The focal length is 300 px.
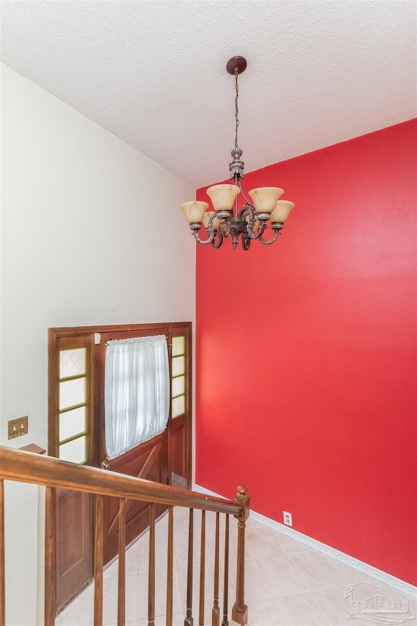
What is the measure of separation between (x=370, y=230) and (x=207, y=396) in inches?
93.7

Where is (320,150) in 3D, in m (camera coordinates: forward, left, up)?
(2.76, -1.02, 1.47)

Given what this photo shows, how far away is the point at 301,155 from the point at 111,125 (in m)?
1.71

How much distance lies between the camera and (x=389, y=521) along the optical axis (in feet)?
7.90

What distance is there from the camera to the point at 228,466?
132 inches

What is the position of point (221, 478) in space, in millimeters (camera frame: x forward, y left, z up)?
(3428, -143, -1864)

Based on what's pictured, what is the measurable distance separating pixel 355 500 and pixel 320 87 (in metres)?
3.15

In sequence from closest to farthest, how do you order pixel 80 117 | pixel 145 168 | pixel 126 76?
pixel 126 76 → pixel 80 117 → pixel 145 168

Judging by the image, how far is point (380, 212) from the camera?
247 centimetres

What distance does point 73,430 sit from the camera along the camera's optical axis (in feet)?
7.51

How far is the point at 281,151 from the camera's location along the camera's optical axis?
9.18 ft

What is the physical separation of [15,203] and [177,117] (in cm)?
133

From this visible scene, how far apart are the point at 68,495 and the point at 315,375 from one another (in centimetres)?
221

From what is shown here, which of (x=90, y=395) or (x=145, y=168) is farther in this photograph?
(x=145, y=168)

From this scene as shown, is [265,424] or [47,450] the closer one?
[47,450]

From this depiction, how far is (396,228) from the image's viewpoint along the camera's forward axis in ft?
7.86

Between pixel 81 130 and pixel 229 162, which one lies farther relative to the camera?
pixel 229 162

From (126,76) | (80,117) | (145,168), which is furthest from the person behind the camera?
(145,168)

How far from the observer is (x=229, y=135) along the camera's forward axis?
2527mm

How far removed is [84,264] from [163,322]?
108 centimetres

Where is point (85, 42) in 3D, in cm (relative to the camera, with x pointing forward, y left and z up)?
(167, 68, 149)

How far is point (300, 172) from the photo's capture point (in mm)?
2885

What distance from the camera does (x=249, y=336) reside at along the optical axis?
3.21 meters
